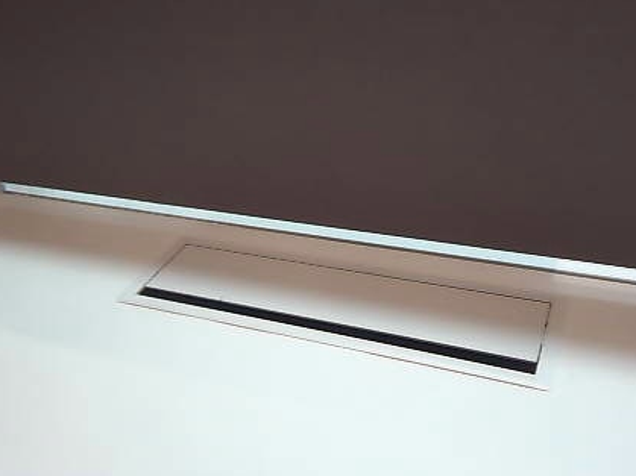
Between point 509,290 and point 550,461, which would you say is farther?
point 509,290

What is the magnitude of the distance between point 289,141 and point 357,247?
0.130m

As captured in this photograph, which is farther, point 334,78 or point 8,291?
point 8,291

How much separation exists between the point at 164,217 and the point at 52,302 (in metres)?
0.172

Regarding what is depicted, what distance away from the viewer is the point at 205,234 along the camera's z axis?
74.8 centimetres

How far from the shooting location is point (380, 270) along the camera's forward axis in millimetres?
662

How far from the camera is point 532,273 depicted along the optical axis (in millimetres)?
639

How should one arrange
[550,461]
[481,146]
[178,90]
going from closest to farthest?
1. [550,461]
2. [481,146]
3. [178,90]

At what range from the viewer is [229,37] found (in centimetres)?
60.9

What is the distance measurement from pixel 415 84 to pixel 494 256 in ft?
0.622

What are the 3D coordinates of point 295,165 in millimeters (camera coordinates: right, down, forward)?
(-22, -69, 667)

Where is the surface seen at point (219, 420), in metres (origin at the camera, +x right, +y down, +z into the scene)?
(-0.074, 0.138, 0.515)

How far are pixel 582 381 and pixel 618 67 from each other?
0.760 ft

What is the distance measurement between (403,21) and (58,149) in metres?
0.433

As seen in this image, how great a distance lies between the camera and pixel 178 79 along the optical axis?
65.7 centimetres

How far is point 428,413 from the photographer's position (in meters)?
0.504

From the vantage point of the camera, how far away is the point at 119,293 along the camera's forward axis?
0.666 metres

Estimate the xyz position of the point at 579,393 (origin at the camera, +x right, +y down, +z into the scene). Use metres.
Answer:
(0.193, 0.115, 0.509)

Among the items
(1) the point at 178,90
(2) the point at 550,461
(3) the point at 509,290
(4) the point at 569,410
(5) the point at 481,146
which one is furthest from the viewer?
(1) the point at 178,90

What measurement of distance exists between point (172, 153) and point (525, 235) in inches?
14.22

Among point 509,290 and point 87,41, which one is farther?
point 87,41

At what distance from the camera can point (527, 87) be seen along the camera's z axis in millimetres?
536

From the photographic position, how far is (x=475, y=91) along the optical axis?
554 millimetres
